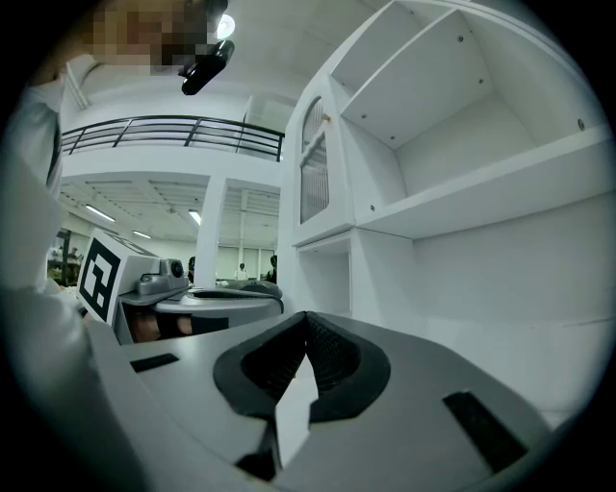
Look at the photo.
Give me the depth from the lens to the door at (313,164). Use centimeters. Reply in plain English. The distance from the camera to the door at (313,164) is 44.4 centimeters.
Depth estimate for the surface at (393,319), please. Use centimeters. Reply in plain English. Looking through the camera, the surface at (393,319) is about 26.9 centimeters away.
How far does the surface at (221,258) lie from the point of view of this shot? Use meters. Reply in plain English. From the viewpoint of this photo, the surface at (221,258) is 4.468 meters away.
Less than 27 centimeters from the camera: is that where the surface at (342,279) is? No.
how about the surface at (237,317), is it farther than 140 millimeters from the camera No.
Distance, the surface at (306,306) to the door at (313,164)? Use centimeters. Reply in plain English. The door at (313,164) lies at a distance from the surface at (306,306) of about 47.4 centimeters.
